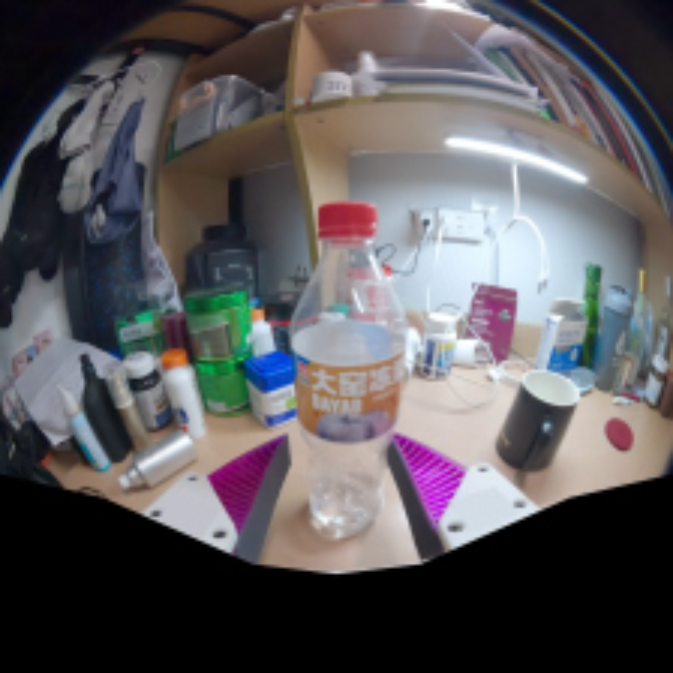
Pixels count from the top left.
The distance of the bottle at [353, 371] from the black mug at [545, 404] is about 237 millimetres.
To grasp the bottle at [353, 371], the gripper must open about 48 millimetres.
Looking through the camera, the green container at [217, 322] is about 305 millimetres away.
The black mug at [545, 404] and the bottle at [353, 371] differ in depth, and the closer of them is the bottle.
